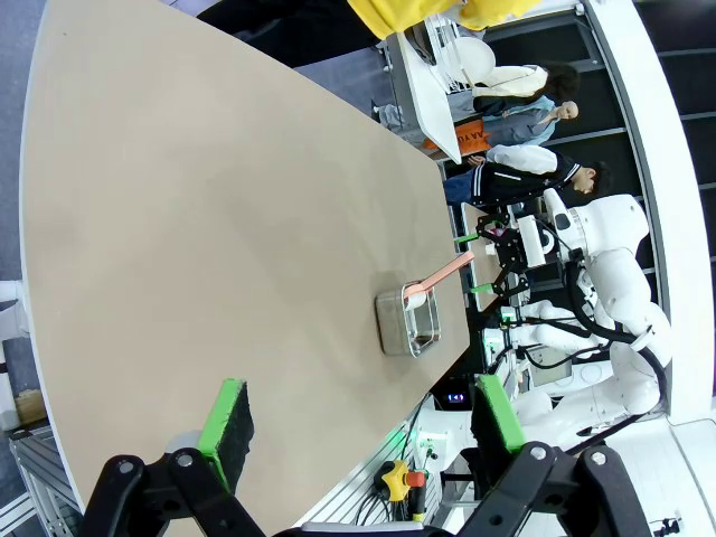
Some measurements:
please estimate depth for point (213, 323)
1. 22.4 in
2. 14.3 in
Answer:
2.
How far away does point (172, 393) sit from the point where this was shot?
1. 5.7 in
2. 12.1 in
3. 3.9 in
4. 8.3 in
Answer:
2.
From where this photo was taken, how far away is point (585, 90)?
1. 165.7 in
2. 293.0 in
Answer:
1.
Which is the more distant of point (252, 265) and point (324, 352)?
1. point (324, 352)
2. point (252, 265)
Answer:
1.
